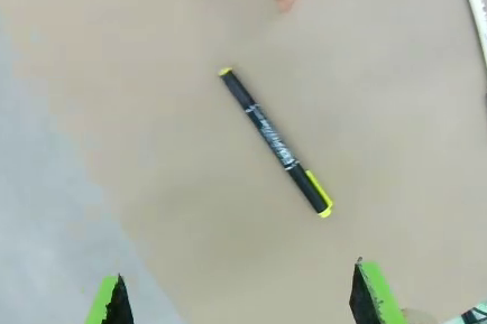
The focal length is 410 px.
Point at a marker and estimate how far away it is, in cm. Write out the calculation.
Pixel: (306, 181)
Endpoints: (224, 69), (329, 213)
Span in pixels = √((329 − 224)² + (213 − 69)²) = 178 px
Actual span ≈ 13.4 cm
Depth = focal length × actual span / span in pixels = 410 × 13.4 / 178 = 30.9 cm
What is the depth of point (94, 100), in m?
0.32
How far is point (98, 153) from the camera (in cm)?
33.0
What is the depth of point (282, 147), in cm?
29.5
